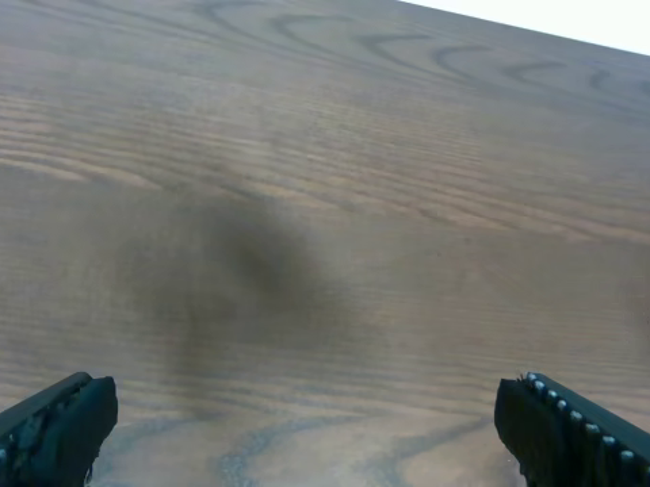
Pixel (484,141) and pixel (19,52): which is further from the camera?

pixel (484,141)

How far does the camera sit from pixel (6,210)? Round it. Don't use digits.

thirty-four centimetres

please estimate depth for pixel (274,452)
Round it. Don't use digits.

thirty-one centimetres

